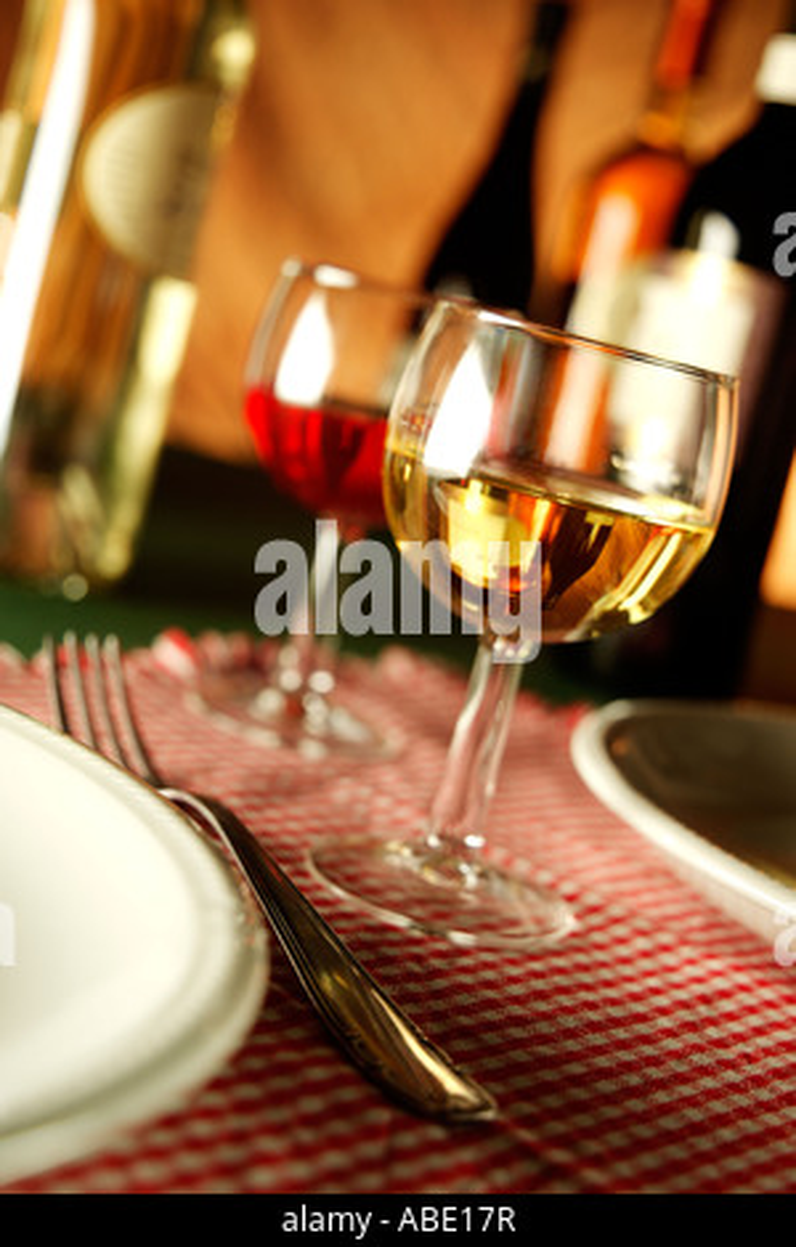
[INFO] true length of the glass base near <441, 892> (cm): 6.7
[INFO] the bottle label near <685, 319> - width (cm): 7.5
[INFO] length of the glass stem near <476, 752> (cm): 5.1
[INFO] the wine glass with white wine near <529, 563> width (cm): 6.9
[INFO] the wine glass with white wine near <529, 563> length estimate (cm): 15.1
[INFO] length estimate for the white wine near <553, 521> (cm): 7.5
